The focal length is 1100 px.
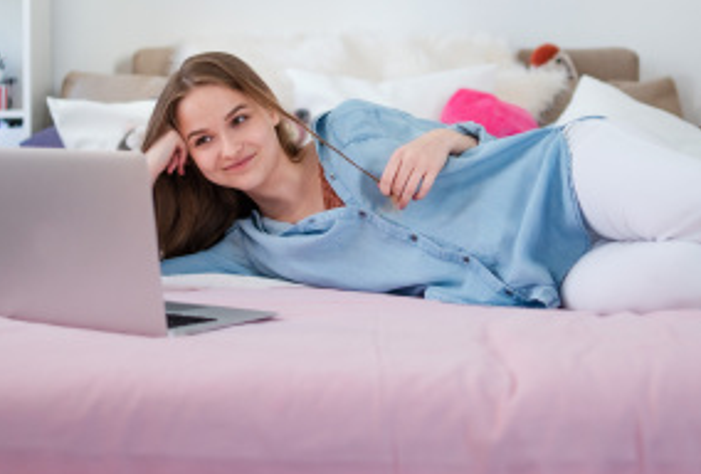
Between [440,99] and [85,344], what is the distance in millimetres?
1522

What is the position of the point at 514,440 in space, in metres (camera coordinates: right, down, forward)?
(0.15, 0.19, 1.04)

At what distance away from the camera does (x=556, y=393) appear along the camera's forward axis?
1.07 m

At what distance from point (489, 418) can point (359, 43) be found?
1.99 metres

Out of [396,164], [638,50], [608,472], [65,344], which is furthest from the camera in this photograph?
[638,50]

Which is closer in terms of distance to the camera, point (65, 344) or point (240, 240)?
point (65, 344)

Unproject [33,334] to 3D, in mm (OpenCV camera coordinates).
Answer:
(-359, 109, 1280)

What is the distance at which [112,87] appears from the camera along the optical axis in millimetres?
2828

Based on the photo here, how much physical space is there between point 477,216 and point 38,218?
785 millimetres

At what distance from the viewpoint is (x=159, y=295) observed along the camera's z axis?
4.15 ft

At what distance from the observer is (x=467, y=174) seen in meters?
1.85

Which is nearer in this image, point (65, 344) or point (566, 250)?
point (65, 344)

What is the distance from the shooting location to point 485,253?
1791mm

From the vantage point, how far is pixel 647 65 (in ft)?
10.1

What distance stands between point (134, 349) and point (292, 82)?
1.59 m

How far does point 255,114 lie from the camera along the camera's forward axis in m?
1.83

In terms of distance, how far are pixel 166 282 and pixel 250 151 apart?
0.26m

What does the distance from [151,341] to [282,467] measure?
0.26 m

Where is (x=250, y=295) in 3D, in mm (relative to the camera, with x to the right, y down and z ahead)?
(-155, 89, 1743)

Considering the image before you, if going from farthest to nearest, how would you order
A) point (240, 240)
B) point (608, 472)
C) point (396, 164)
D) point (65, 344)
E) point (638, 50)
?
point (638, 50)
point (240, 240)
point (396, 164)
point (65, 344)
point (608, 472)

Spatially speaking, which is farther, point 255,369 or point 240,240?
point 240,240

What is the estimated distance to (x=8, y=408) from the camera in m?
1.09

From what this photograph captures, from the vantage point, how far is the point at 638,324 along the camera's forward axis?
132 cm
